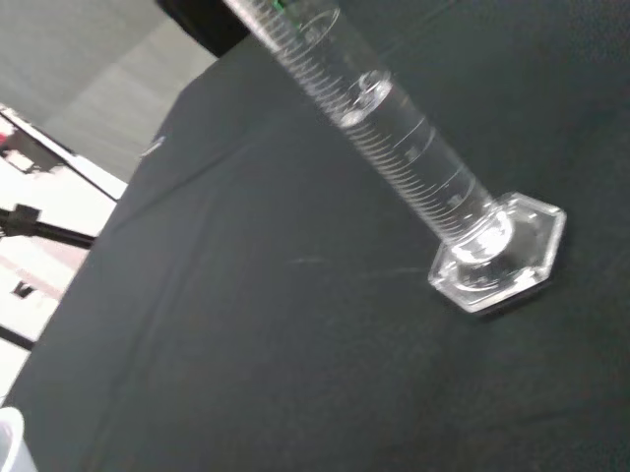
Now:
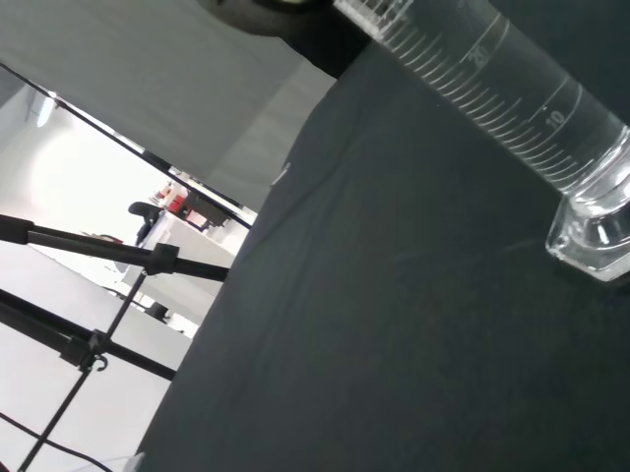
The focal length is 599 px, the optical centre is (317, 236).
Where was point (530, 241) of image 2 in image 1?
[414, 269]
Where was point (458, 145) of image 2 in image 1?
[351, 169]
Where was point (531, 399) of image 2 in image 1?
[413, 393]
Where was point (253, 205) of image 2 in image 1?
[97, 159]
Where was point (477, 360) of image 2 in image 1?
[371, 360]
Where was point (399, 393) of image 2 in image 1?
[301, 381]
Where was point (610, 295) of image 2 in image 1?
[474, 321]
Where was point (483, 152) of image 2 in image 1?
[374, 183]
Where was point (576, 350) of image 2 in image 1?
[447, 360]
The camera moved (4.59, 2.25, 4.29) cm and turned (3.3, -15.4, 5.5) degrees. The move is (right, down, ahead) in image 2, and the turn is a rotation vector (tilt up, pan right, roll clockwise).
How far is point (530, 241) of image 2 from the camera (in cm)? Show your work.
Match in image 1: (414, 269)
Lens distortion: small
Corrected for the turn = (414, 269) rotated by (-3.3, 15.4, -5.5) degrees = (597, 290)
Parallax in x = 597 - 530 = 67 px
Pixels from centre = 597 - 317 = 280 px
Depth = (focal length · move right - pixels from centre · move ahead) / parallax = (599 · 4.59 - 280 · 4.29) / 67 = (2749.41 - 1201.2) / 67 = 1548.21 / 67 = 23.1 cm
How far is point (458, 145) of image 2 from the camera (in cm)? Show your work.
Match in image 1: (351, 169)
Lens distortion: small
Corrected for the turn = (351, 169) rotated by (-3.3, 15.4, -5.5) degrees = (513, 190)
Parallax in x = 513 - 458 = 55 px
Pixels from centre = 513 - 317 = 196 px
Depth = (focal length · move right - pixels from centre · move ahead) / parallax = (599 · 4.59 - 196 · 4.29) / 55 = (2749.41 - 840.84) / 55 = 1908.57 / 55 = 34.7 cm
